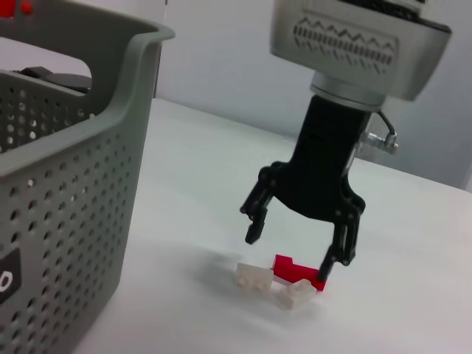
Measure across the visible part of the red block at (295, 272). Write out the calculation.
Physical size ≈ 4.7 cm
Edges: (274, 263), (324, 285)
Apparent size = √((324 - 274)² + (285 - 263)²) = 55 px
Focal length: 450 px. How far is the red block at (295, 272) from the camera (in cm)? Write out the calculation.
Depth = focal length · physical size / apparent size = 450 · 4.7 / 55 = 38.5 cm
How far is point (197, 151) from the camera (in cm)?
64.7
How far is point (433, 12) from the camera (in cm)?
71.5
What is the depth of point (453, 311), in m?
0.413
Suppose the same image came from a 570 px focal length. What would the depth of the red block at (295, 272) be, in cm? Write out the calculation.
Depth = focal length · physical size / apparent size = 570 · 4.7 / 55 = 48.7 cm
